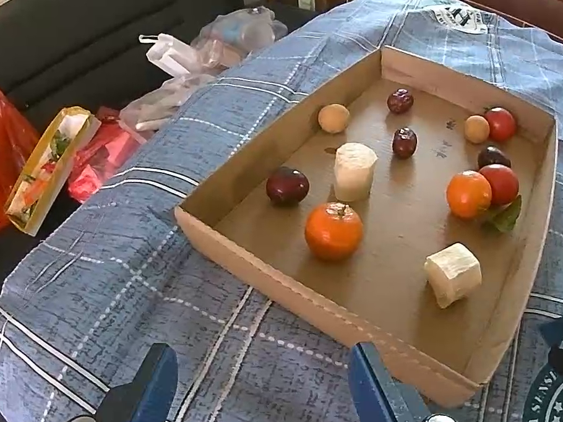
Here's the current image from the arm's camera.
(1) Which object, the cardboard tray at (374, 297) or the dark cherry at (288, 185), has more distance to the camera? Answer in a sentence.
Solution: Of the two, the cardboard tray at (374, 297) and the dark cherry at (288, 185), the farther is the dark cherry.
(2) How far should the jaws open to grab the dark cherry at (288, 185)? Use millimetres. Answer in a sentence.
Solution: The real-world width of the dark cherry at (288, 185) is close to 30 mm.
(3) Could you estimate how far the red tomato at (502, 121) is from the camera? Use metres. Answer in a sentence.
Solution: From the lens, the red tomato at (502, 121) is about 0.284 m away.
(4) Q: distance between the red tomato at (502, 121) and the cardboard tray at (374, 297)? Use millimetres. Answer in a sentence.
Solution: The actual distance between the red tomato at (502, 121) and the cardboard tray at (374, 297) is close to 220 mm.
